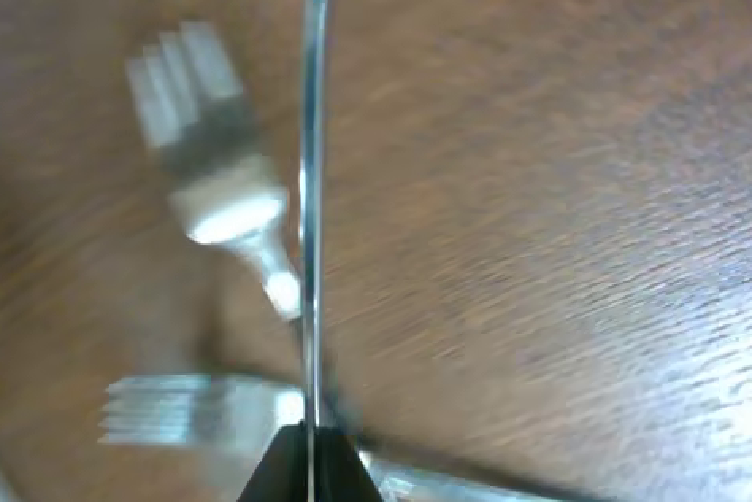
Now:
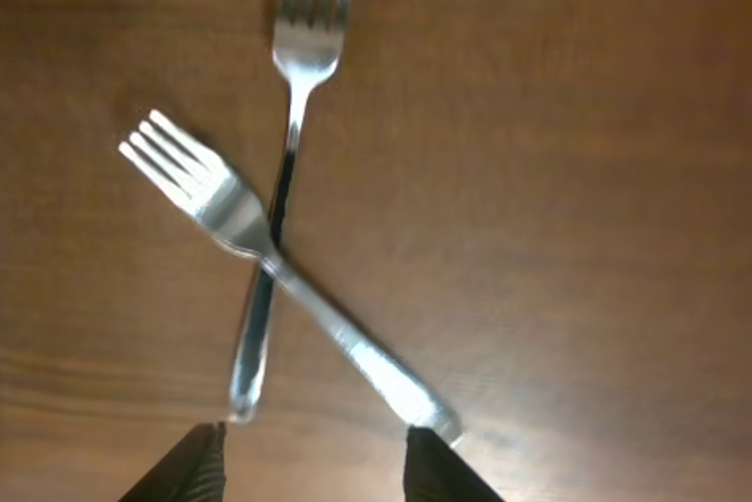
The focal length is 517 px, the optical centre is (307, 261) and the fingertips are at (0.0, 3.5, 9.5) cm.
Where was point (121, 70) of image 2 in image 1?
[84, 329]
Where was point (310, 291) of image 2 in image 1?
[431, 478]
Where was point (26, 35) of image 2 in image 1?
out of view
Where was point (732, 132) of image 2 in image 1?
out of view
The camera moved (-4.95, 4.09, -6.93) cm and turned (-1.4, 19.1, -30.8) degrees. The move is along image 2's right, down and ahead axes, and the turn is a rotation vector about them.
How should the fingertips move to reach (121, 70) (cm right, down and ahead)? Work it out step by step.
Same point in image 1: (84, 329)
Lens distortion: small
With the camera's turn undone = (84, 329) rotated by (1.4, -19.1, 30.8) degrees = (-158, 124)
Parallax in x = -158 - 121 = -279 px
Pixels from centre = -158 - 307 = -465 px
Depth = (focal length * move right - pixels from centre * move ahead) / parallax = (517 * (-4.95) - (-465) * (-6.93)) / (-279) = (-2559.15 - 3222.45) / (-279) = -5781.6 / (-279) = 20.7 cm
Right of the camera = (x - centre x) * depth / focal length = (121 - 307) * 20.7 / 517 = -7.4 cm
Down from the camera = (y - centre y) * depth / focal length = (70 - 261) * 20.7 / 517 = -7.6 cm
From the fingertips = (right, down, depth) - fingertips = (-7.4, -7.6, 20.7) - (0.0, 3.5, 9.5) = (-7.4, -11.1, 11.2) cm
Between the fingers? no
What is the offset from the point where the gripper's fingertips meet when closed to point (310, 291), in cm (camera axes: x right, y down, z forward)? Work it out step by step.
Same point in image 1: (431, 478)
Lens distortion: small
With the camera's turn undone = (431, 478) rotated by (1.4, -19.1, 30.8) degrees = (139, 454)
Parallax in x = 139 - 310 = -171 px
Pixels from centre = 139 - 307 = -168 px
Depth = (focal length * move right - pixels from centre * move ahead) / parallax = (517 * (-4.95) - (-168) * (-6.93)) / (-171) = (-2559.15 - 1164.24) / (-171) = -3723.39 / (-171) = 21.8 cm
Right of the camera = (x - centre x) * depth / focal length = (310 - 307) * 21.8 / 517 = 0.1 cm
Down from the camera = (y - centre y) * depth / focal length = (291 - 261) * 21.8 / 517 = 1.3 cm
From the fingertips = (right, down, depth) - fingertips = (0.1, 1.3, 21.8) - (0.0, 3.5, 9.5) = (0.1, -2.2, 12.3) cm
Between the fingers? no
